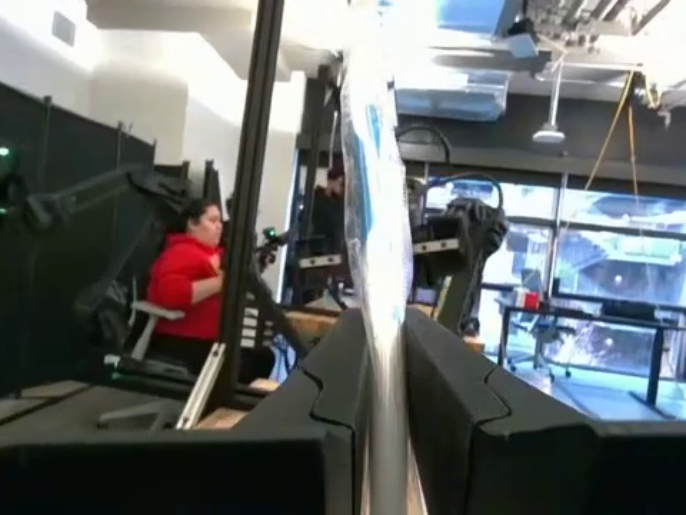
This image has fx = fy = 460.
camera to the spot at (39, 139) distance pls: approx. 2.64 metres
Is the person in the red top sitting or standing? The person in the red top is sitting.
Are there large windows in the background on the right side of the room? Yes, there are.
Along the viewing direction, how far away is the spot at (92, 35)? approx. 3.64 metres
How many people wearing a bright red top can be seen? There is one person in a bright red top.
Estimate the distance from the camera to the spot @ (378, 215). approx. 0.11 metres
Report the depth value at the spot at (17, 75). approx. 3.00 metres
